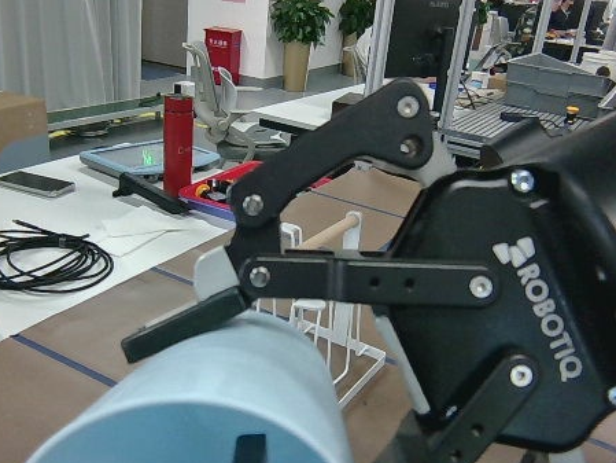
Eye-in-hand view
**Does the camera see the surface at (146, 153) at a greater distance than the surface at (69, 289)? (yes/no)**
yes

**How far away does the surface at (356, 426) sit from the point where this was shot (m)? Just the number.**
0.66

**whats closer to the camera the surface at (456, 452) or the surface at (213, 205)**
surface at (456, 452)

**Does the gap between the lens and the surface at (11, 21) exceed 2m? (yes/no)**
yes

**The surface at (11, 21) is how far from the surface at (121, 235) (m)? Just the number.**
3.19

**Determine the distance from the surface at (356, 426) to the surface at (146, 153). Answer in m. Just the number.**
1.10

**Please verify whether the lens is less than 0.6m from the surface at (121, 235). (yes/no)**
no

